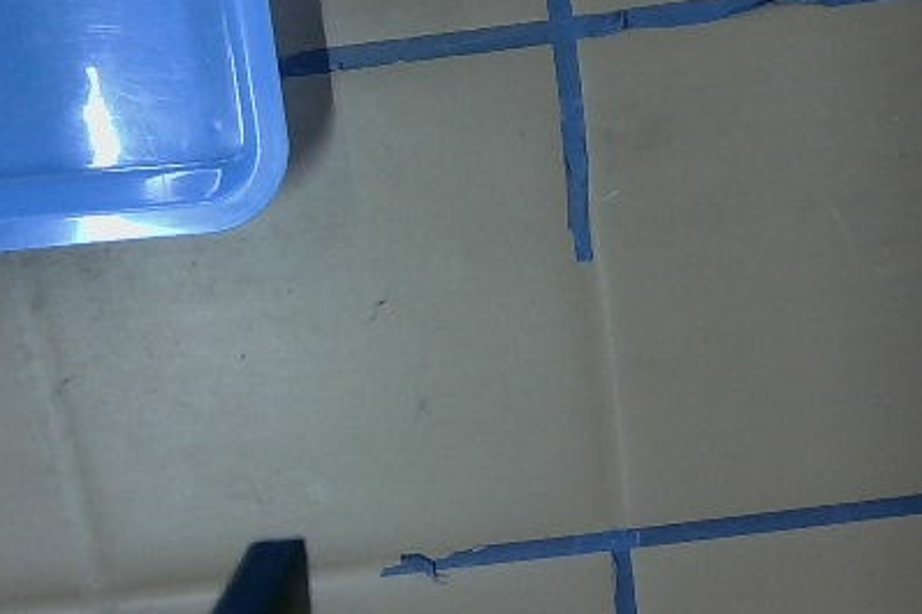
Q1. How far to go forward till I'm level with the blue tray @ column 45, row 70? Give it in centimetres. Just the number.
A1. 30

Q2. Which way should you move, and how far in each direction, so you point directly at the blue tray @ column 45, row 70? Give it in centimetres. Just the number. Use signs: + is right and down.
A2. -23, -7

